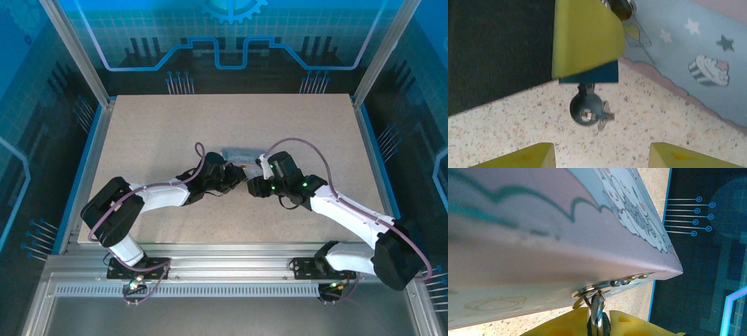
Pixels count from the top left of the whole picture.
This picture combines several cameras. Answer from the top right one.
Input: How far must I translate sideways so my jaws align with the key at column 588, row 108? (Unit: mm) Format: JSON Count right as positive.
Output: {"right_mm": -5}
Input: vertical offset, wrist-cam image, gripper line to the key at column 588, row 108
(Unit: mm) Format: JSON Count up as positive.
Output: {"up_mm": 2}
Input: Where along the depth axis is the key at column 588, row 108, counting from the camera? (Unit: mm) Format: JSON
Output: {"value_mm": 113}
